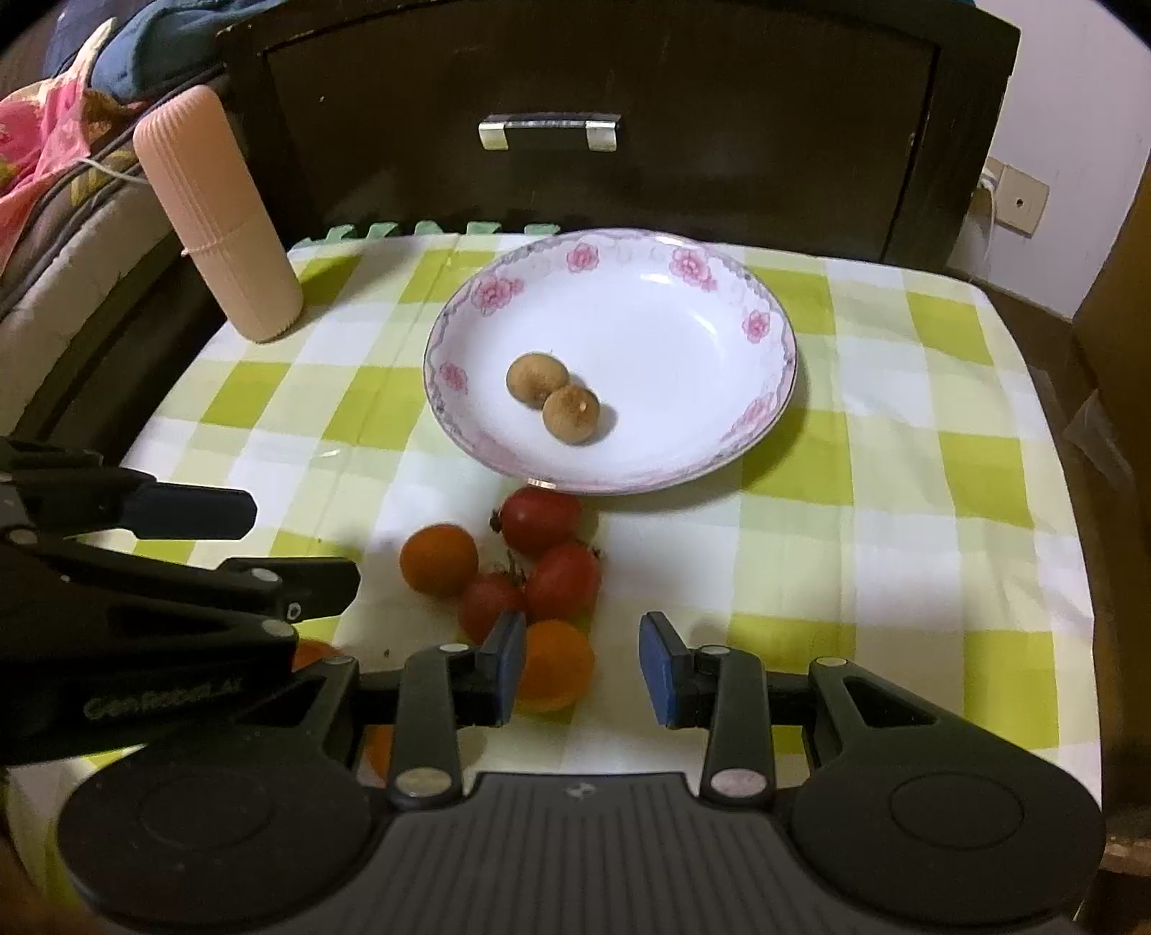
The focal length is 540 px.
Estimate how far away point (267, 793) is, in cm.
4.8
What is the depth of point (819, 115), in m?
0.228
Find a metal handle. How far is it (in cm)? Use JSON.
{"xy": [597, 128], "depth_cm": 26.4}
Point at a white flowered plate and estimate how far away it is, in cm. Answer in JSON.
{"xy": [681, 342], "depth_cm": 27.6}
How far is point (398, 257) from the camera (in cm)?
35.2
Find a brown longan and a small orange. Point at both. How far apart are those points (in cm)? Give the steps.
Brown longan: at (533, 375), depth ≈ 24.4 cm
Small orange: at (561, 660), depth ≈ 18.3 cm
Difference across the image ≈ 11.5 cm
Depth difference = 24.4 − 18.3 = 6.1 cm
Straight-line distance = √(difference across the image² + depth difference²) = √(11.5² + 6.1²) = 13.0 cm
